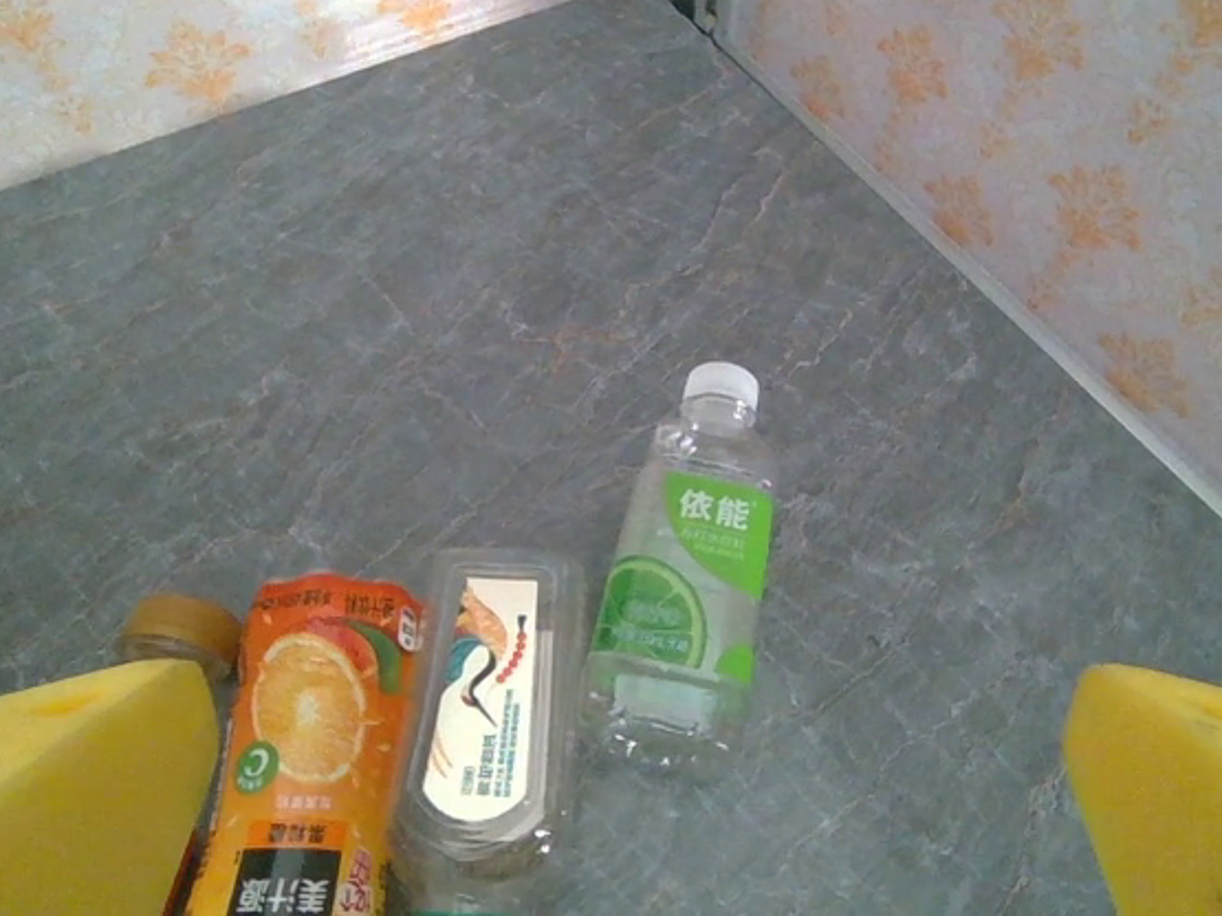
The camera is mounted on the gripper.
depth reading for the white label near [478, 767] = 26.8cm
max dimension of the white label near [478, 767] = 7.7cm
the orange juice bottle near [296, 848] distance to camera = 25.5cm
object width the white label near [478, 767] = 3.0cm
